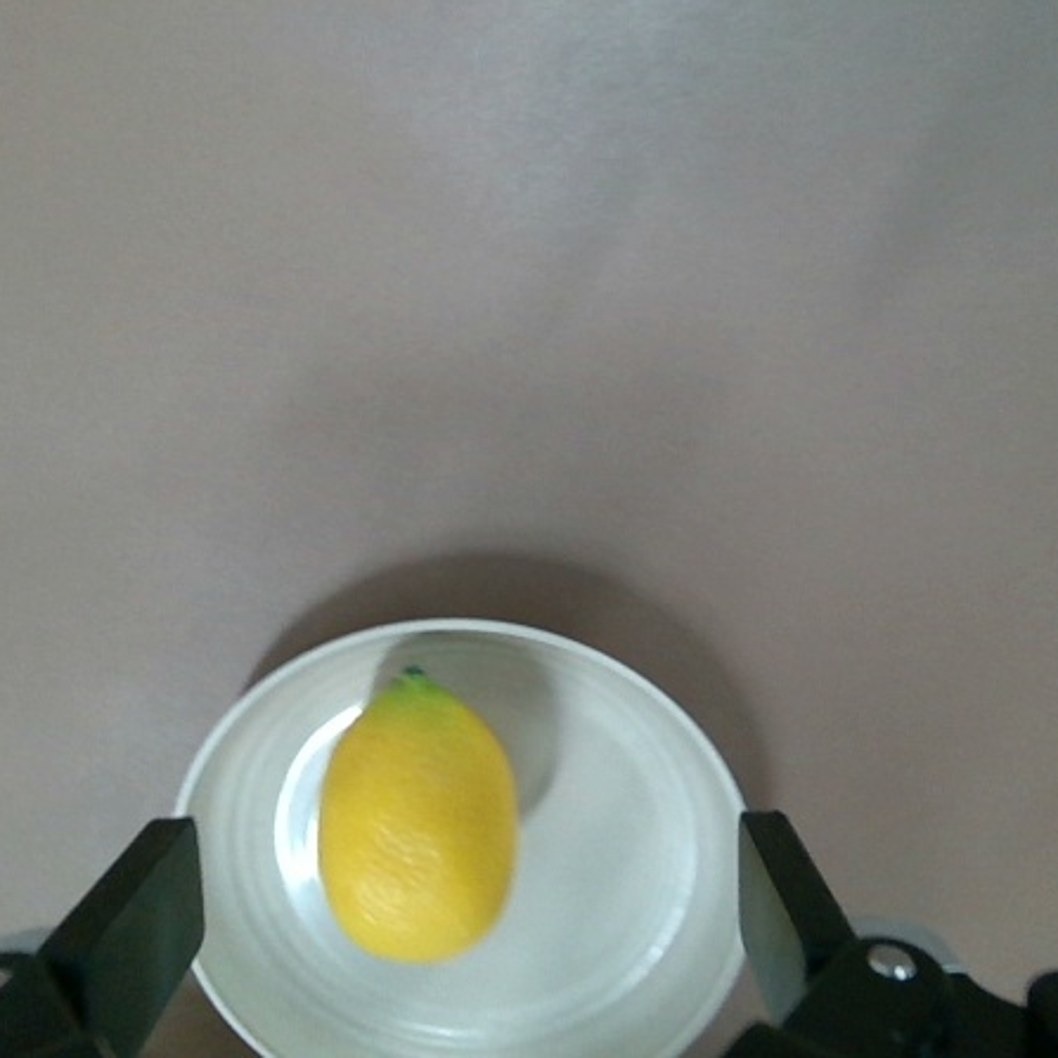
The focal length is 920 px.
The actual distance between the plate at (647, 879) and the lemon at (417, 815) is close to 10.2 cm.
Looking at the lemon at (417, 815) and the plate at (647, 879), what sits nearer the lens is the lemon.
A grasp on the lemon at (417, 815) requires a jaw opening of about 6.0 cm.
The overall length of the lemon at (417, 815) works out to 8.5 cm.
